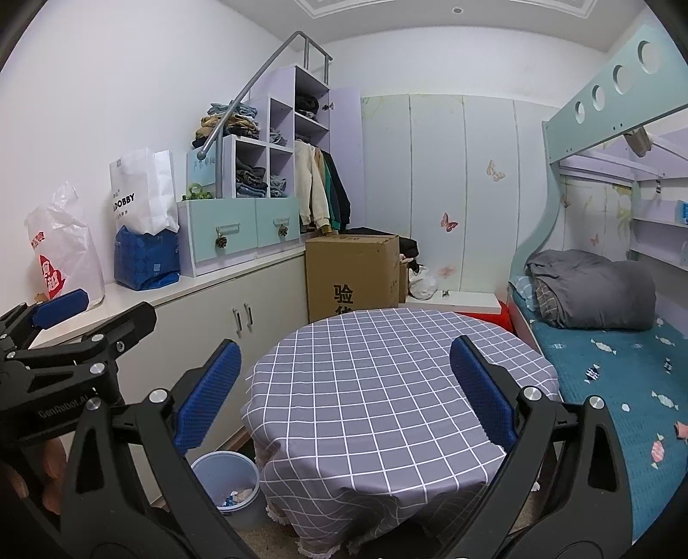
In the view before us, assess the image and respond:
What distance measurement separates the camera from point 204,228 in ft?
3.06

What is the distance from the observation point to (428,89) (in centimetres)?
161.0

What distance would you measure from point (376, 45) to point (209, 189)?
182.2cm

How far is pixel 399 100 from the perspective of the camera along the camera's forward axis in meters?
1.71

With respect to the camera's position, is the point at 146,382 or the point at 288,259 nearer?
the point at 146,382

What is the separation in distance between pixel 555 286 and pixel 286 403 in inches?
54.70

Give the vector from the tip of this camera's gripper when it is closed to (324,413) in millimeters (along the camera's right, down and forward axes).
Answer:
(-32, 185, 221)

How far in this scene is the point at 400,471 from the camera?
23.8 centimetres

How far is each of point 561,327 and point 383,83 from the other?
2.05m

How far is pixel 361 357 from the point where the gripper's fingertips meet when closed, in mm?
409

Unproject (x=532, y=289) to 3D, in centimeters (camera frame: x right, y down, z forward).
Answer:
(118.2, 15.0, 137.1)

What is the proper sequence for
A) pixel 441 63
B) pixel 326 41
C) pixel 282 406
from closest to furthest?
pixel 282 406 → pixel 441 63 → pixel 326 41

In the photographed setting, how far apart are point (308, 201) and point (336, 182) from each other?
29.0 cm

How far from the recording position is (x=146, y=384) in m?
0.59

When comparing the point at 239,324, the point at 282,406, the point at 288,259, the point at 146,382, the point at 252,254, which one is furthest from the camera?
the point at 288,259

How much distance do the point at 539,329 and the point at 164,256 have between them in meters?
1.70

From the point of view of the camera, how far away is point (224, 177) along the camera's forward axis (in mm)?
1051

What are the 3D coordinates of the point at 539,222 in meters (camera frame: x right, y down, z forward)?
(1.376, -0.305, 1.503)

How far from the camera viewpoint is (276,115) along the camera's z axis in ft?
4.69

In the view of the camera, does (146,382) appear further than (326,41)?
No

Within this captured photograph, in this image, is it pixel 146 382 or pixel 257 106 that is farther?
pixel 257 106

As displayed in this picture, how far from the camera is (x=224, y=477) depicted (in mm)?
646

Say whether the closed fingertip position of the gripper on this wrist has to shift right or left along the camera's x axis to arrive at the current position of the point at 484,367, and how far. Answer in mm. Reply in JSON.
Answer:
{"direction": "right", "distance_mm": 50}

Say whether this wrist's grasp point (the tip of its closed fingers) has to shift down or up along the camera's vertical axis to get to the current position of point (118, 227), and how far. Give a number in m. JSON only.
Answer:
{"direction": "up", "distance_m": 0.181}

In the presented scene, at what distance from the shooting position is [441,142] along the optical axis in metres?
1.67

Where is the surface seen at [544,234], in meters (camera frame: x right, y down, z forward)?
(1.413, -0.217, 1.492)

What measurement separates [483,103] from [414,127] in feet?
1.91
